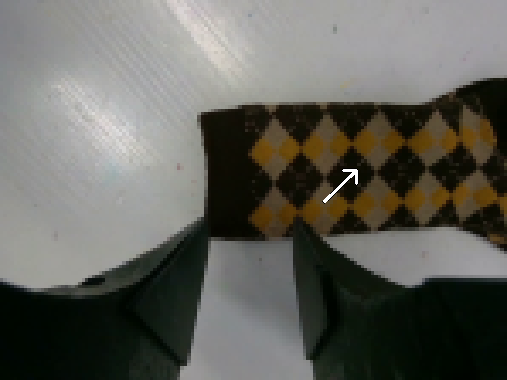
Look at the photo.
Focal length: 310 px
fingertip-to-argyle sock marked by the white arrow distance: 73 mm
